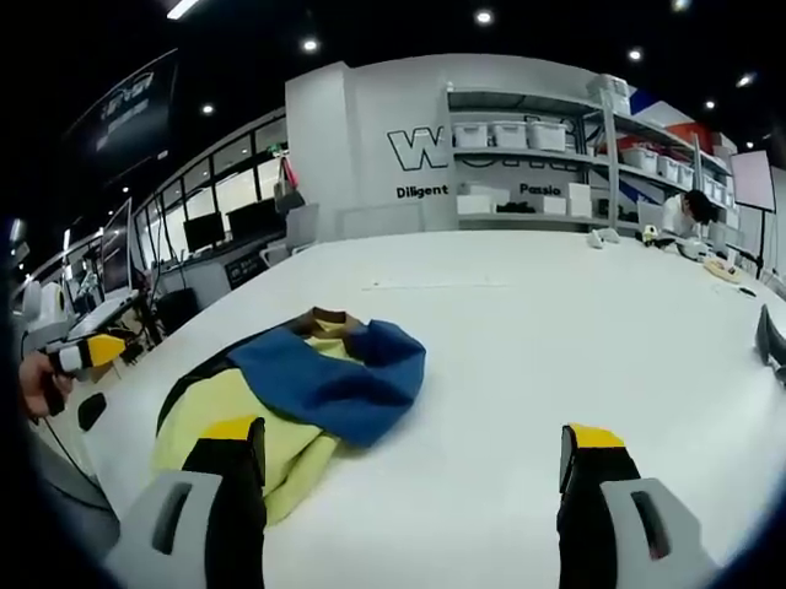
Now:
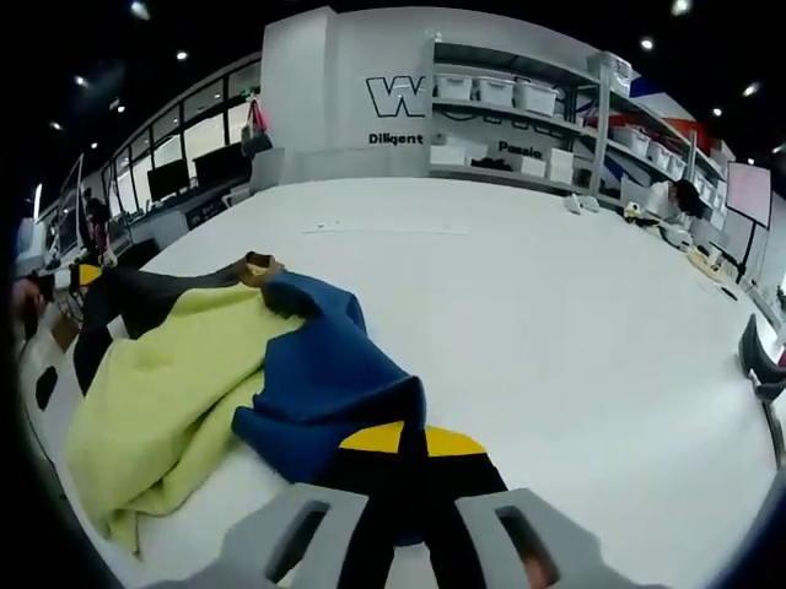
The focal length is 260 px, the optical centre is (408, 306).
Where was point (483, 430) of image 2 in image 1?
[537, 434]
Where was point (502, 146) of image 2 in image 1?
[523, 188]
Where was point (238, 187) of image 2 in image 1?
[275, 242]
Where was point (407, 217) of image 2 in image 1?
[450, 272]
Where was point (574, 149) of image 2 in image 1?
[589, 180]
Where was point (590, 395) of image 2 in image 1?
[618, 403]
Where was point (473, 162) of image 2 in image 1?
[498, 208]
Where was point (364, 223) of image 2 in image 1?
[414, 280]
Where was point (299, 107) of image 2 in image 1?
[327, 164]
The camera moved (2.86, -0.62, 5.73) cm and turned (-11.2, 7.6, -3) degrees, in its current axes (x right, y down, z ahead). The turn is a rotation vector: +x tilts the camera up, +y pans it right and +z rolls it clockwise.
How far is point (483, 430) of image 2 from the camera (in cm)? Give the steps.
In image 1: (537, 434)
Lens distortion: too large to triangulate
Depth ≈ 14.8 cm
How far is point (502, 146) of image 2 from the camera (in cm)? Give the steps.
In image 1: (523, 188)
Lens distortion: too large to triangulate
Depth ≈ 214.1 cm
